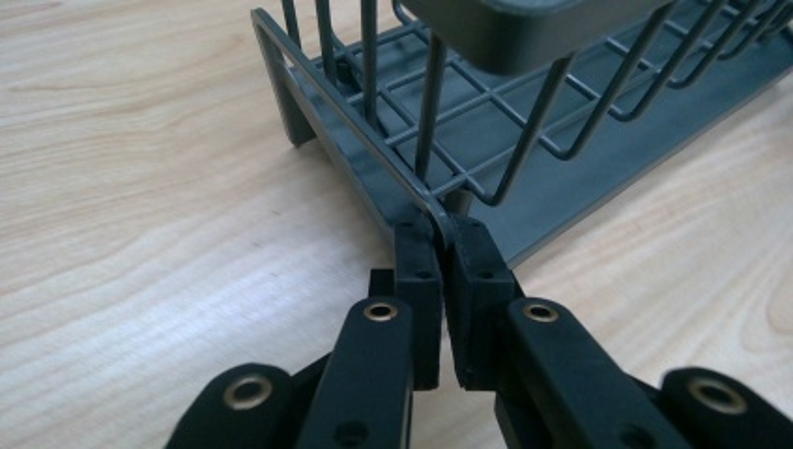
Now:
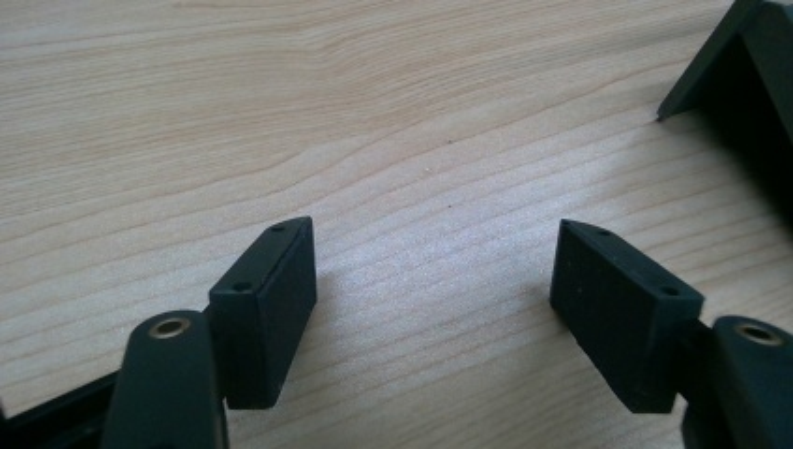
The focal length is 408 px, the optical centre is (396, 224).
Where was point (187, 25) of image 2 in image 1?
[26, 111]
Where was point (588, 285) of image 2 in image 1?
on the gripper
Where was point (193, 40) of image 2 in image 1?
[32, 127]
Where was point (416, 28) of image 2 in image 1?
[255, 100]
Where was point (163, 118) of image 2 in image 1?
out of view
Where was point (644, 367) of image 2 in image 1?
on the gripper
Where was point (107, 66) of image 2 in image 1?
out of view
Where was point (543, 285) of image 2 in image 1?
hidden
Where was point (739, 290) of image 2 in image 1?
hidden
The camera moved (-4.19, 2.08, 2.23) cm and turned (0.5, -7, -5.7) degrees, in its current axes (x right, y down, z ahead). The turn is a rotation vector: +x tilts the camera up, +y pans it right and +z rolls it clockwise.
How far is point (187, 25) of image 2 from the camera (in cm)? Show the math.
In image 1: (26, 111)
Lens distortion: small
Without the rotation = (26, 111) rotated by (-0.5, 7, 5.7) degrees = (120, 95)
Shift in y = 95 - 25 = 70 px
Pixels from centre = 95 - 224 = -129 px
Depth = (focal length · move down - pixels from centre · move ahead) / shift = (408 · 2.08 - (-129) · 2.23) / 70 = (848.64 - (-287.67)) / 70 = 1136.31 / 70 = 16.2 cm
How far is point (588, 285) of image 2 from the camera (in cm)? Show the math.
In image 1: it moves with the camera, so can't triangulate
Depth by eye ≈ 8.0 cm
